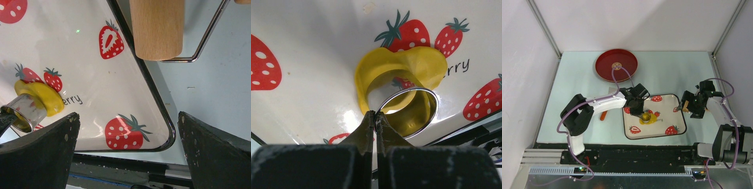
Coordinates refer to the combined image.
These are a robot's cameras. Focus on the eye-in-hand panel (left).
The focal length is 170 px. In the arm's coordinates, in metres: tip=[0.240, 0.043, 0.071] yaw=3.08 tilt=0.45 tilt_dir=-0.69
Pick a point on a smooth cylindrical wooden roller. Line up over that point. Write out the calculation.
Smooth cylindrical wooden roller: at (156, 28)
Going straight down, the gripper lands at: (145, 84)
Gap right in the picture ≈ 0.015 m
Gap up in the picture ≈ 0.070 m
Picture right, in the arm's axes = (cos(yaw), sin(yaw)) = (cos(3.08), sin(3.08)) = (-0.998, 0.062)
Picture up, in the arm's axes = (-sin(yaw), cos(yaw)) = (-0.062, -0.998)
Move = gap right * picture right + gap up * picture up = 0.015 * (-0.998, 0.062) + 0.070 * (-0.062, -0.998) = (-0.019, -0.069) m
New position = tip + move = (0.240, 0.043) + (-0.019, -0.069) = (0.221, -0.026) m
Distance to move = sqrt((-0.019)^2 + (-0.069)^2) = 0.072 m
Lined up before the move (within 0.02 m)? 0.072 >= 0.02, so no
